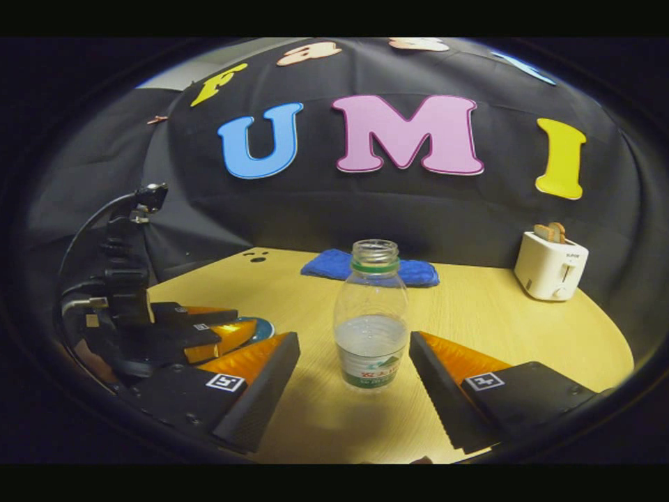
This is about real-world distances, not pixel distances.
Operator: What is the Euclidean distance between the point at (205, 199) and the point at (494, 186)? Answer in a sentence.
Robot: The straight-line distance between the point at (205, 199) and the point at (494, 186) is 96.5 centimeters.
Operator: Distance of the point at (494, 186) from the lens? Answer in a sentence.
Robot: The point at (494, 186) sits 40.3 centimeters from the camera.
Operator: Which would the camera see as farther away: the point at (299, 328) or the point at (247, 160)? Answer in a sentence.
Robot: Looking at the point at (299, 328) and the point at (247, 160), the one further back is the point at (247, 160).
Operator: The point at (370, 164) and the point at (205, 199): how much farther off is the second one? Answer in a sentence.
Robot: The range offset of the point at (205, 199) beyond the point at (370, 164) is 17.2 centimeters.
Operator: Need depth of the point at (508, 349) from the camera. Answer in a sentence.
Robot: The camera is separated from the point at (508, 349) by 20.9 centimeters.
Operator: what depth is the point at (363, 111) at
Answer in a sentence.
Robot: The point at (363, 111) sits 42.7 centimeters from the camera.
